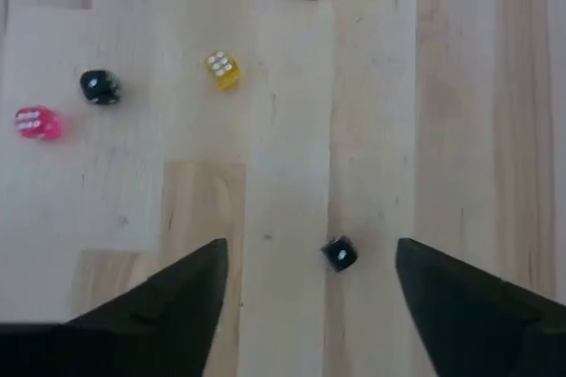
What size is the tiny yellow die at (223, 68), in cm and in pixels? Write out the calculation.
True span ≈ 1.8 cm
Opposite edges: (214, 52), (232, 84)
Span in the image = √((232 - 214)² + (84 - 52)²) = 37 px
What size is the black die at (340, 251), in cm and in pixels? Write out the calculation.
True span ≈ 1.5 cm
Opposite edges: (332, 238), (348, 265)
Span in the image = √((348 - 332)² + (265 - 238)²) = 31 px
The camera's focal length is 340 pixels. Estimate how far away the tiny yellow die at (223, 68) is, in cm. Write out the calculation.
Depth = focal length · true span / span in the image = 340 · 1.8 / 37 = 16.5 cm
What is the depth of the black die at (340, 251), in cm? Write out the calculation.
Depth = focal length · true span / span in the image = 340 · 1.5 / 31 = 16.5 cm
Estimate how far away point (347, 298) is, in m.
0.176
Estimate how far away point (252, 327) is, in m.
0.174
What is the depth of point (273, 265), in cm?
17.5
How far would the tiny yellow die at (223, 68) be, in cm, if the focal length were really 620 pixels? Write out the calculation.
Depth = focal length · true span / span in the image = 620 · 1.8 / 37 = 30.2 cm
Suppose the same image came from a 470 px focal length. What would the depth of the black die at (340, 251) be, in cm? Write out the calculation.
Depth = focal length · true span / span in the image = 470 · 1.5 / 31 = 22.7 cm
